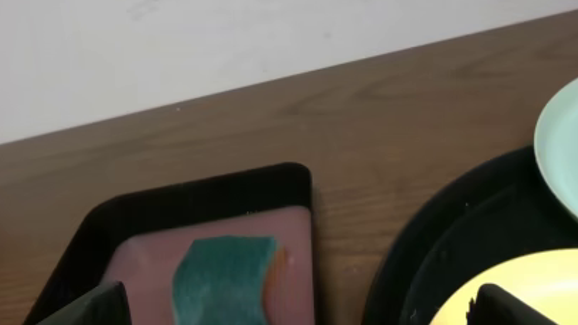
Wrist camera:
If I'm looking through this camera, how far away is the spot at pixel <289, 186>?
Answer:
Estimated at 37.5 cm.
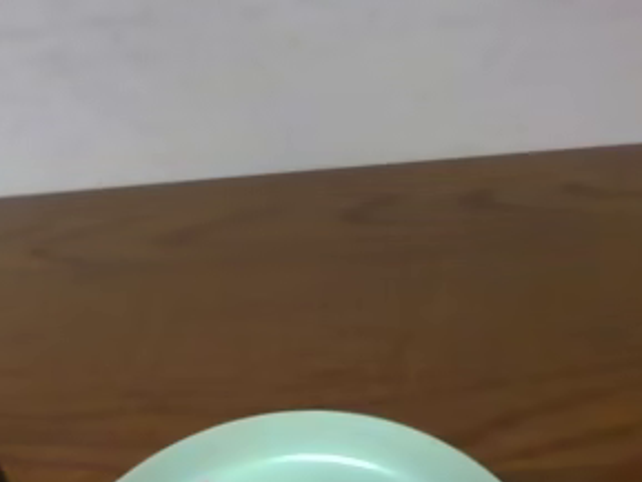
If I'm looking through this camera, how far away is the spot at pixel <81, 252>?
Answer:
Estimated at 53.8 cm.
